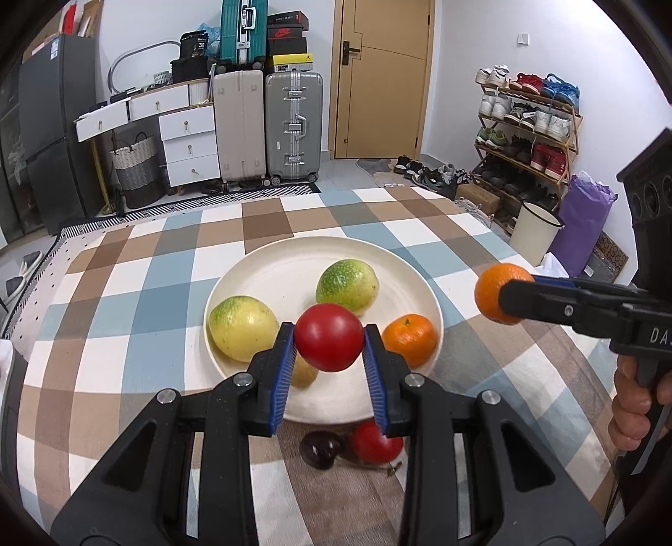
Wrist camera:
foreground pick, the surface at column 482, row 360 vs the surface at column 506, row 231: The surface at column 482, row 360
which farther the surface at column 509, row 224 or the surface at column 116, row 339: The surface at column 509, row 224
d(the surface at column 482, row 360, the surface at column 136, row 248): 44 centimetres
